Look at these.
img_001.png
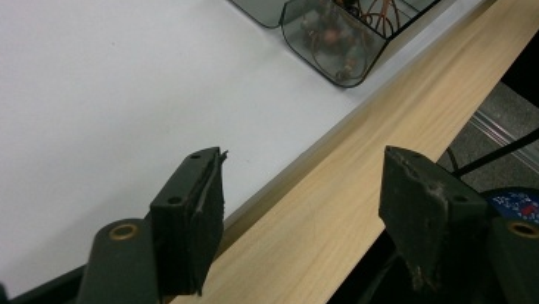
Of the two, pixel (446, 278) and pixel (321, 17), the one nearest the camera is pixel (446, 278).
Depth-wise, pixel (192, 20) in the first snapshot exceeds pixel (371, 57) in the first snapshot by 38 mm.
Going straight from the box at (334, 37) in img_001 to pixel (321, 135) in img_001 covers 52 mm.
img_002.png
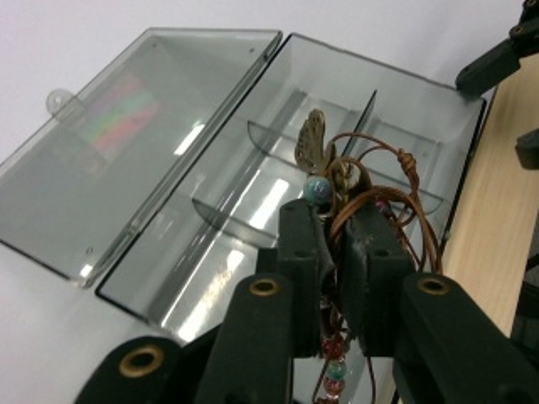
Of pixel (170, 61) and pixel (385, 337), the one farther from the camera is pixel (170, 61).
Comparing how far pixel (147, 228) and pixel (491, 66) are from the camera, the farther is pixel (491, 66).
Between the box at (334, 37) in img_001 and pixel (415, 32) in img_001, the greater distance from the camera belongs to pixel (415, 32) in img_001.
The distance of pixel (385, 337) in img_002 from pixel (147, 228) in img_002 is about 116 mm.
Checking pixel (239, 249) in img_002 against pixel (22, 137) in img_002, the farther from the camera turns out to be pixel (22, 137) in img_002.
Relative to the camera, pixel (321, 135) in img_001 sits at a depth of 169 mm.
